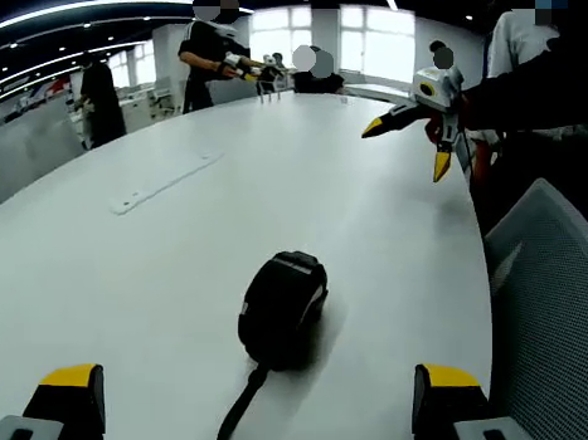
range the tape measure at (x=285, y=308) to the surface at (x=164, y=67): 659.9 cm
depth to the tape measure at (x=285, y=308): 16.9 cm
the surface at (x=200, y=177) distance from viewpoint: 52.1 cm
